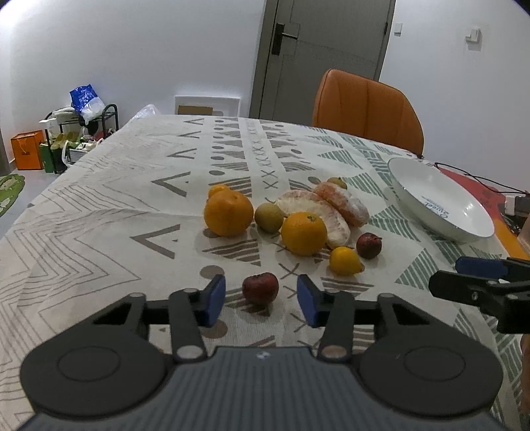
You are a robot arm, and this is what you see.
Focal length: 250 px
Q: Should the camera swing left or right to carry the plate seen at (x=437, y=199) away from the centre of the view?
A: left
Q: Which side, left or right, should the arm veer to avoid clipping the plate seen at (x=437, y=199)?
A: left
